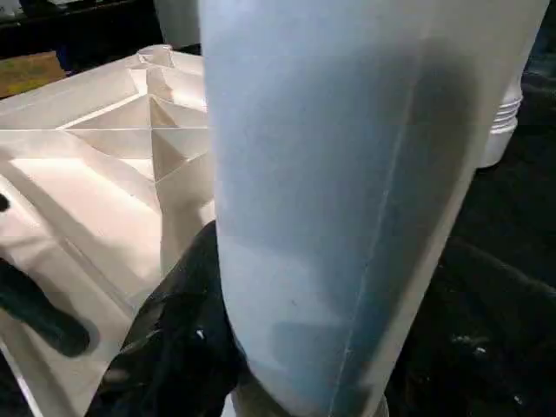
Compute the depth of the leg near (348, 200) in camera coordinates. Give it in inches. I'd say 1.8 in.
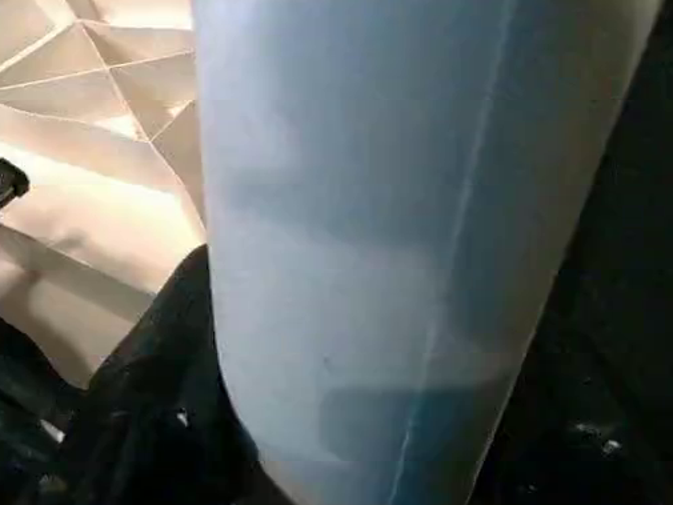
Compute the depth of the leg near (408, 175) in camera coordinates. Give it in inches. I'd say 1.8 in.
